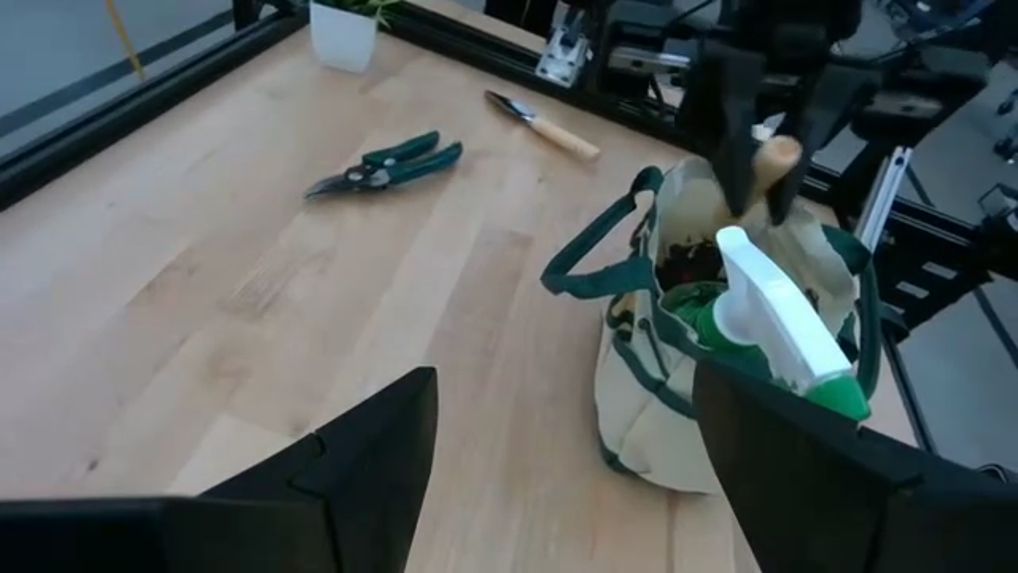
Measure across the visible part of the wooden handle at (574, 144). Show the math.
True size ≈ 8.7 cm
Edge pixels: (533, 121), (597, 157)
Apparent size = sqrt((597 - 533)^2 + (157 - 121)^2) = 73 px
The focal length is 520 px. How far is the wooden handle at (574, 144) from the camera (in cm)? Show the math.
Distance from the camera = focal length * true size / apparent size = 520 * 8.7 / 73 = 62.0 cm
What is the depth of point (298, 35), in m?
0.611
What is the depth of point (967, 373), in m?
2.066
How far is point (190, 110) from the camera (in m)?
0.472
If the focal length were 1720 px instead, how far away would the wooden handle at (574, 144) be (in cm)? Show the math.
Distance from the camera = focal length * true size / apparent size = 1720 * 8.7 / 73 = 205.0 cm
